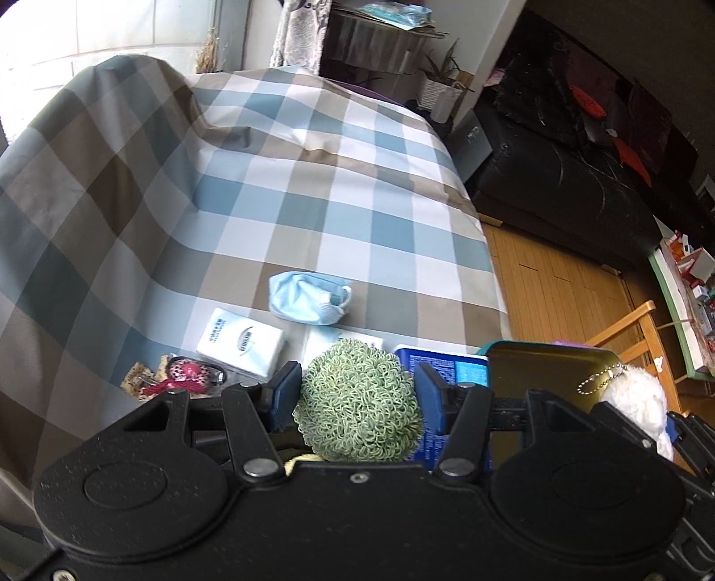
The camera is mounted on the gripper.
Which fits the blank to make this true, farther from or closer to: 'the blue packet at (452,366) is ___ the camera than the green curly ball'?
Farther from.
Starting from the centre of the picture, which direction leads away from the white tissue pack, right or left?
Right.
If the image were flipped only top to bottom, which side of the blue packet at (452,366) would the white tissue pack be on, right or left?
Left.
Suppose the blue packet at (452,366) is to be moved into the blue face mask's column of the photo. Is the needed shift toward the right?
No.
A laser rangefinder at the camera fires one pulse that strikes both the white tissue pack and the green curly ball. Does the reflection off the white tissue pack come back later?
Yes.
